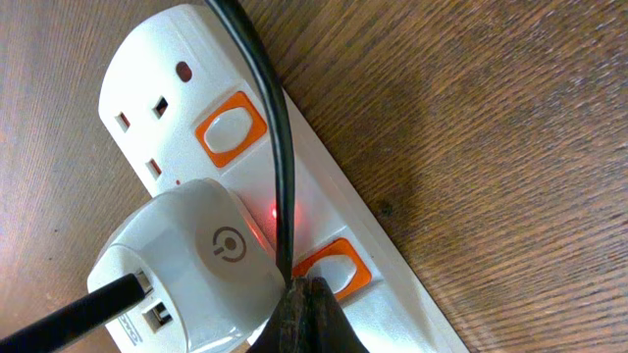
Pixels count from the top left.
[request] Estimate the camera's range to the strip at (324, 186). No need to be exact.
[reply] Close to 95 mm.
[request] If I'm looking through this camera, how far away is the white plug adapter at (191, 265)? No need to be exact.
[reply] Maybe 72 mm.
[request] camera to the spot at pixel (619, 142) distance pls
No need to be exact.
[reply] Estimated at 73 mm.
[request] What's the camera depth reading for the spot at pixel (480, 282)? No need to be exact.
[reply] 98 mm from the camera.
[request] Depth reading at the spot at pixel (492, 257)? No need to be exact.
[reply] About 95 mm from the camera.
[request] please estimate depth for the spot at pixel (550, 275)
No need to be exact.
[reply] It's 88 mm away.
